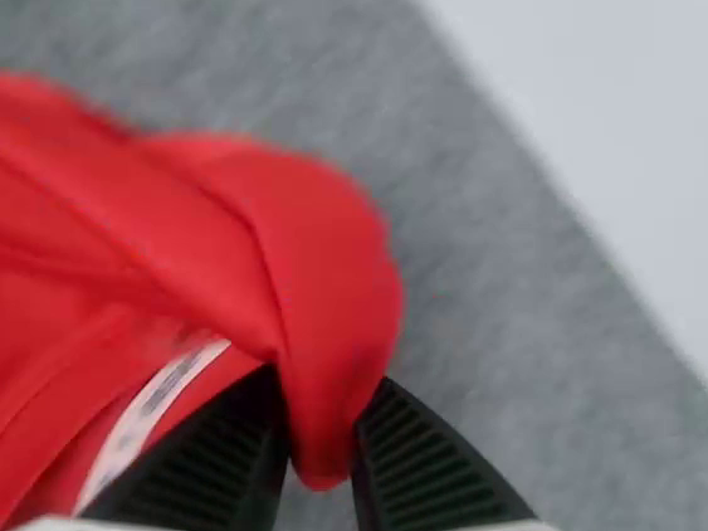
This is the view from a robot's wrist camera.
dist the point at (x=626, y=152) to the grey desk near (x=516, y=272)	82 mm
far object the point at (x=626, y=152) vs the point at (x=693, y=435)	The point at (x=693, y=435)
closer one (the point at (x=317, y=59), the grey desk near (x=516, y=272))	The point at (x=317, y=59)
the point at (x=605, y=403) depth	285 mm
distance from camera to the point at (x=595, y=38)	248 mm
range to the point at (x=560, y=340)	272 mm
the point at (x=557, y=306) range from camera	272 mm
